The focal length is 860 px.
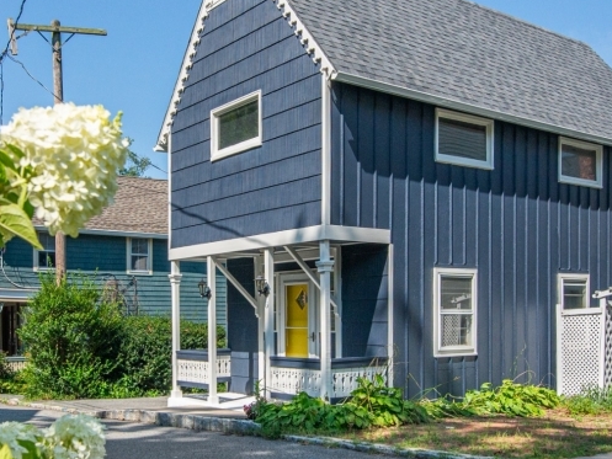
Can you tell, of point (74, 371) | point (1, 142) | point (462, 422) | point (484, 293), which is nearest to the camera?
point (1, 142)

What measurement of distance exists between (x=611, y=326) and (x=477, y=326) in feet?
8.10

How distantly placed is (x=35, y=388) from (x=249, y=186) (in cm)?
741

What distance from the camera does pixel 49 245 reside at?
29541 millimetres

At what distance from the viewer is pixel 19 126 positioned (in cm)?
166

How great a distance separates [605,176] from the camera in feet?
57.3

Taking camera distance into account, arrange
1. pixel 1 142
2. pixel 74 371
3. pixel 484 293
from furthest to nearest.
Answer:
pixel 74 371 → pixel 484 293 → pixel 1 142

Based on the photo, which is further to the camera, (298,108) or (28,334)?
(28,334)

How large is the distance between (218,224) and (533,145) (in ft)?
19.6

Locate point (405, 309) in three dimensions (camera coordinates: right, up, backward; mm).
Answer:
(1598, -1289, -13910)

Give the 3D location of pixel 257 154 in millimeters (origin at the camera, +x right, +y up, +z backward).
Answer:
(-825, 1287, -14636)

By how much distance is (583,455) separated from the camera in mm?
9412

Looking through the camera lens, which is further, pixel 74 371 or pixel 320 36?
pixel 74 371

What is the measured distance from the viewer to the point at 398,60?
47.8 feet

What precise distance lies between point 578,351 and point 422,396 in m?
3.37

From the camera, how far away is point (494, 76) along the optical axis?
1642 centimetres

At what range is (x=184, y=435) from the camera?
12.3 meters

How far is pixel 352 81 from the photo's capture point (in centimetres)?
1317

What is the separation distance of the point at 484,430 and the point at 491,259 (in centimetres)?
422

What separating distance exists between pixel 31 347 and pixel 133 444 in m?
8.00

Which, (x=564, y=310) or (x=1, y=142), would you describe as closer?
(x=1, y=142)

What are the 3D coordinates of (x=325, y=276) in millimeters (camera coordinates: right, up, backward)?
(293, -707, -12970)

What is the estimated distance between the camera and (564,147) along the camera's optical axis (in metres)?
16.8
